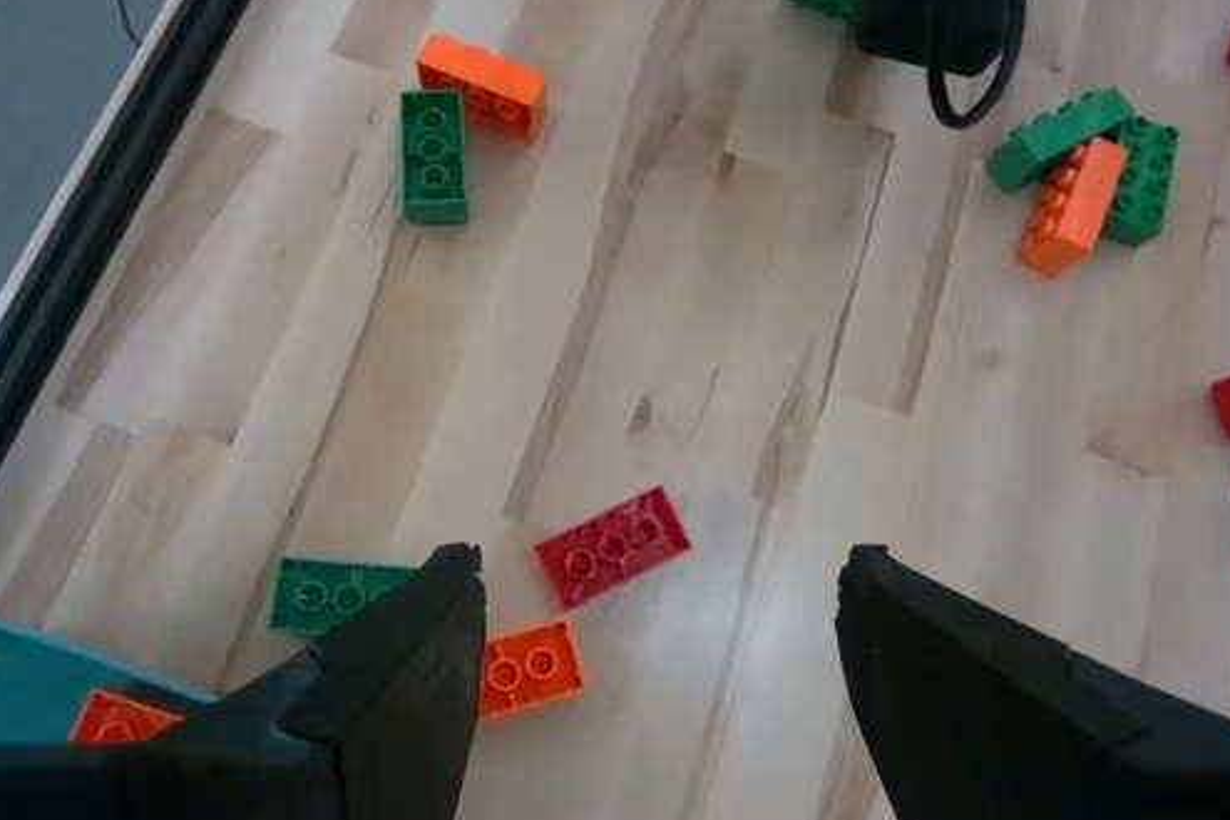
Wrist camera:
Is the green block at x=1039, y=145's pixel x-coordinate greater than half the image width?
yes
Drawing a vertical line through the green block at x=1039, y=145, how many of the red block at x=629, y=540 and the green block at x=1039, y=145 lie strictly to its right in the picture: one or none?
none
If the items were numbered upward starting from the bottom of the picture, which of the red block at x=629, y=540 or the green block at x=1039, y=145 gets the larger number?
the green block
